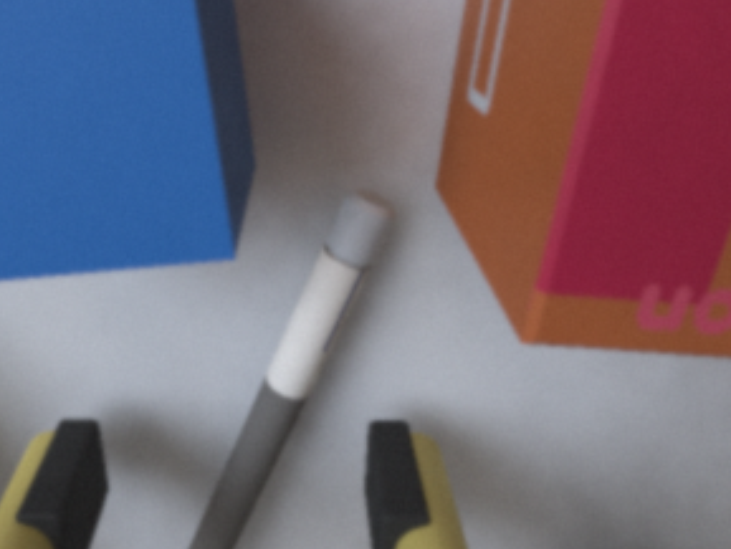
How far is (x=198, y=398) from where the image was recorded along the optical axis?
4.69 inches

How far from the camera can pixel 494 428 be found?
0.127m

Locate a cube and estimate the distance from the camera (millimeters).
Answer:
(51,89), 61 millimeters

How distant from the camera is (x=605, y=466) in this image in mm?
133

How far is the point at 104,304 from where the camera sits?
10.9cm

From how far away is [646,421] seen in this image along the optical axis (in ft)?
0.422

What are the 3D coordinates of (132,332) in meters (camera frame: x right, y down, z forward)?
(-0.041, 0.010, 0.112)

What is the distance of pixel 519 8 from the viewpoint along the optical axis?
70 millimetres

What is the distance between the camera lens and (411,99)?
99mm

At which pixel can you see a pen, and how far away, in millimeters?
(287, 385), 110 millimeters

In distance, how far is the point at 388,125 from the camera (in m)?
0.100
